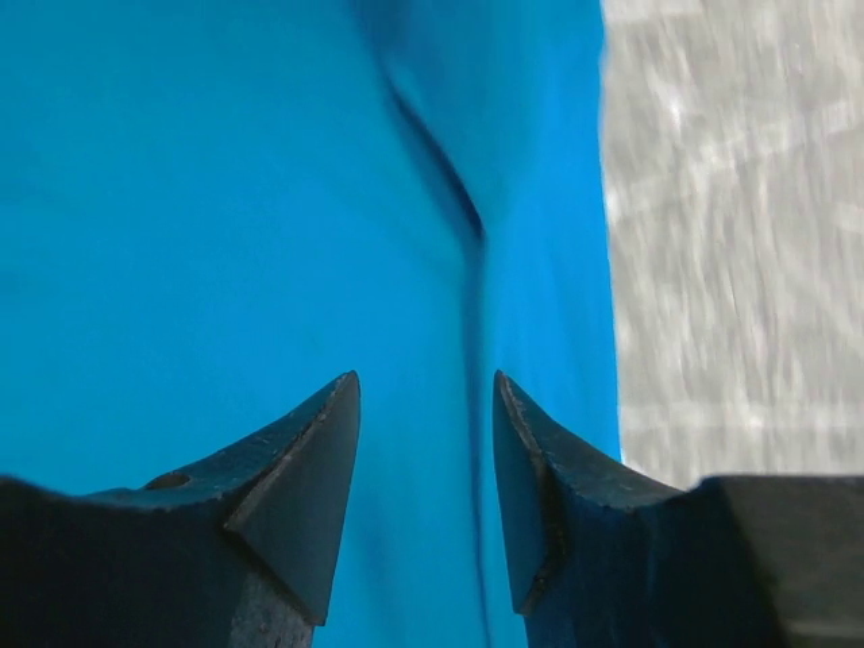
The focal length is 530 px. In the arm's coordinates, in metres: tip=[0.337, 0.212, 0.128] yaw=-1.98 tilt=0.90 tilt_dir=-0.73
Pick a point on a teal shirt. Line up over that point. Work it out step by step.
Teal shirt: pixel (238, 226)
Where the gripper would land: (347, 351)
Gap right in the picture: about -0.050 m
Gap up in the picture: about 0.059 m
Picture right, in the arm's axes = (cos(yaw), sin(yaw)) = (cos(-1.98), sin(-1.98)) = (-0.398, -0.917)
Picture up, in the arm's axes = (-sin(yaw), cos(yaw)) = (0.917, -0.398)
Move = gap right * picture right + gap up * picture up = -0.050 * (-0.398, -0.917) + 0.059 * (0.917, -0.398) = (0.074, 0.022) m
Goal = tip + move = (0.337, 0.212) + (0.074, 0.022) = (0.411, 0.234) m
Distance to move = sqrt(0.074^2 + 0.022^2) = 0.077 m
Lined up to begin with (within 0.02 m)? 0.077 >= 0.02, so no
